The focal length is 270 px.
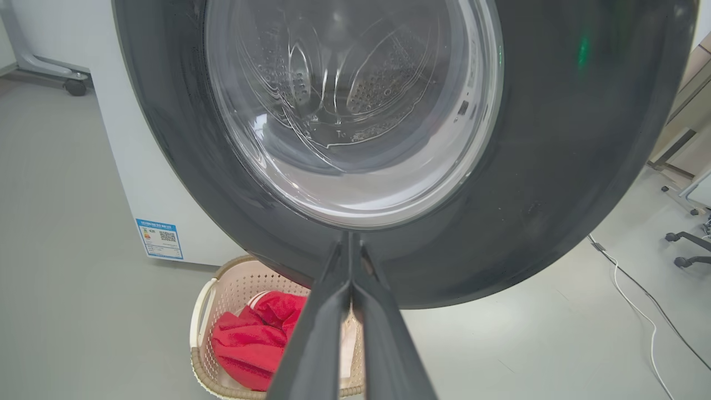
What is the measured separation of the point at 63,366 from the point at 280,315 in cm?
28.2

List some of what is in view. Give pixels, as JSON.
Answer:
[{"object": "washing machine door", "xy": [555, 166]}]

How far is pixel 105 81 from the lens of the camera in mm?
286

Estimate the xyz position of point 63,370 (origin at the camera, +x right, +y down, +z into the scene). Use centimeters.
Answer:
(-37.9, 20.4, 32.8)

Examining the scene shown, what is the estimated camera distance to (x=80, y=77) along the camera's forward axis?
0.721m

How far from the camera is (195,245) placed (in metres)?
0.435

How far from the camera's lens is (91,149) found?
0.607m

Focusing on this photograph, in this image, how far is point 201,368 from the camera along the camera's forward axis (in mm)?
312

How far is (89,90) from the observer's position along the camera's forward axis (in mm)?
752

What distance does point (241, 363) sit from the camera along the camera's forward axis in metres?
0.355

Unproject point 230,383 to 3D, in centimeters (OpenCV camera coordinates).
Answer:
(-16.7, 22.7, 35.7)

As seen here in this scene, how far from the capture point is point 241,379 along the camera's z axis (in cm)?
35.1
